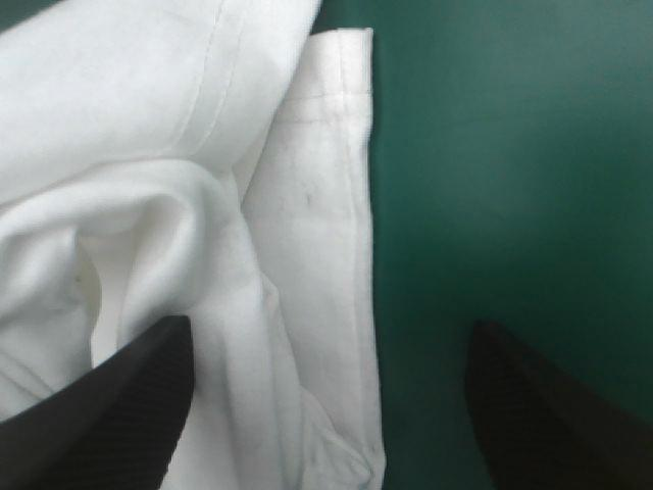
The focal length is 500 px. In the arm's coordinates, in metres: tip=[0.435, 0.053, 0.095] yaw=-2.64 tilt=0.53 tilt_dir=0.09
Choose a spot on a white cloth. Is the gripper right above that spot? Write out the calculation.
White cloth: at (139, 104)
Going straight down, the gripper lands at: (357, 333)
Error right in the picture ≈ -0.035 m
Error up in the picture ≈ 0.058 m
Picture right, in the arm's axes = (cos(yaw), sin(yaw)) = (cos(-2.64), sin(-2.64)) = (-0.877, -0.481)
Picture up, in the arm's axes = (-sin(yaw), cos(yaw)) = (0.481, -0.877)
Move = error right × picture right + error up × picture up = -0.035 × (-0.877, -0.481) + 0.058 × (0.481, -0.877) = (0.059, -0.034) m
Target = tip + move = (0.435, 0.053) + (0.059, -0.034) = (0.494, 0.019) m
Distance to move = √(0.059² + (-0.034)²) = 0.068 m
Lined up (within 0.02 m)? 0.068 ≥ 0.02, so no
